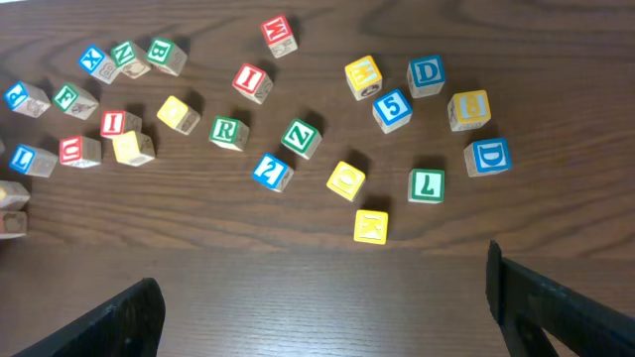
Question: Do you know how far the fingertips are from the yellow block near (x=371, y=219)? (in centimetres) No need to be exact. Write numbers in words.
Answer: twenty-two centimetres

